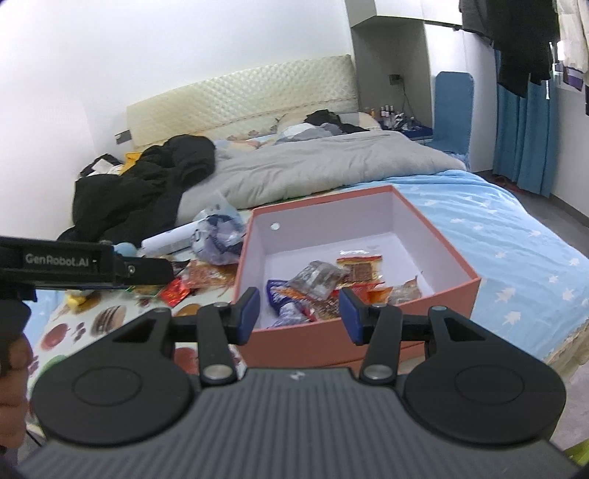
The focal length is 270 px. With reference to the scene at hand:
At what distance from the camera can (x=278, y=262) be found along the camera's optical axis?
0.585 m

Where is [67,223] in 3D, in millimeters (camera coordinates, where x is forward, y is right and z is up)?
(1415, -1633, 33)

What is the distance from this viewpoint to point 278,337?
0.276m

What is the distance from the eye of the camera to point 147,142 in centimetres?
183.8

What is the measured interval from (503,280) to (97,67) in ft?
9.165

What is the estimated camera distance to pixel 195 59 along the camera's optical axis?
1708 millimetres

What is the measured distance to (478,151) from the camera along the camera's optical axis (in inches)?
73.36

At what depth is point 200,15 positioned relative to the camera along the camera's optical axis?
154.2 cm

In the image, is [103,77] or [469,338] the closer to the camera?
[469,338]

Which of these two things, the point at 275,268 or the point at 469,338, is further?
the point at 275,268

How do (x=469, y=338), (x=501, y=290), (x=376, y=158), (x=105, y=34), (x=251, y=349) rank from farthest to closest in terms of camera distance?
(x=105, y=34), (x=376, y=158), (x=501, y=290), (x=251, y=349), (x=469, y=338)

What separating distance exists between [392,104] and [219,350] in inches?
91.81

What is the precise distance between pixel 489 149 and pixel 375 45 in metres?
1.298

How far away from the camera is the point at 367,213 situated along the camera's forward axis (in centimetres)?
58.2

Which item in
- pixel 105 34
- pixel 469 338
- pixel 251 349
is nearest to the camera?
pixel 469 338

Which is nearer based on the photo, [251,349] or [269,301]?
[251,349]

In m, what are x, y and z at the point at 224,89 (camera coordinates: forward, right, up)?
(1.785, -0.548, 1.026)

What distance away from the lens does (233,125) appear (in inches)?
74.81

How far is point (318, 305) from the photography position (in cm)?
40.8

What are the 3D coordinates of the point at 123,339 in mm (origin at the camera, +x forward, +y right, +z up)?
(66, -54, -34)

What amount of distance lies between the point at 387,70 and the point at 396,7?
633 mm

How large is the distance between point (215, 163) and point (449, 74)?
5.002 feet

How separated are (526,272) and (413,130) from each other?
1604 mm
